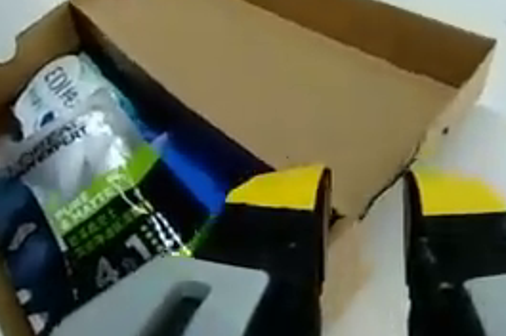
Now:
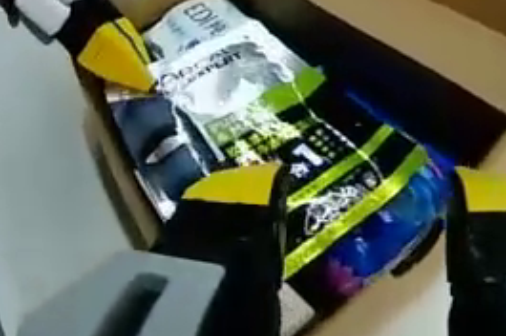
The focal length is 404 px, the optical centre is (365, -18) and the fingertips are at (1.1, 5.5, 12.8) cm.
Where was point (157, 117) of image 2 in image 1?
[17, 198]
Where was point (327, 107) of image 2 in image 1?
[158, 193]
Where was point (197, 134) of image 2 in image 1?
[45, 221]
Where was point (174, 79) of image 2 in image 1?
[29, 158]
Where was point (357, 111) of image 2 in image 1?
[188, 197]
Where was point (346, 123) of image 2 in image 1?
[175, 212]
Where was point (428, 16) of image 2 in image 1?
[301, 47]
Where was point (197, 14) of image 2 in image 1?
[55, 80]
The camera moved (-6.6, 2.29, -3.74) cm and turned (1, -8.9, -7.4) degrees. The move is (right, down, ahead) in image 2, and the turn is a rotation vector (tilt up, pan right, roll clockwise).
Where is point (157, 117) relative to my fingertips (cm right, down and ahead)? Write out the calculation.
Match in image 1: (17, 198)
Lens distortion: too large to triangulate
Estimated depth ~ 19.3 cm
Right of the camera ~ -11.5 cm
Down from the camera ~ 7.5 cm
Offset = (right, down, depth) - fingertips = (-11.5, 7.5, 19.3) - (1.1, 5.5, 12.8) = (-12.6, 2.0, 6.5) cm
If I closed now, would that point be between the fingertips? no
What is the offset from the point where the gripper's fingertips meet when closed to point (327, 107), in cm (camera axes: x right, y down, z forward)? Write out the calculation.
Match in image 1: (158, 193)
Lens distortion: too large to triangulate
Estimated depth ~ 21.0 cm
Right of the camera ~ -2.1 cm
Down from the camera ~ 6.8 cm
Offset = (right, down, depth) - fingertips = (-2.1, 6.8, 21.0) - (1.1, 5.5, 12.8) = (-3.2, 1.3, 8.2) cm
If I closed now, would that point be between the fingertips? no
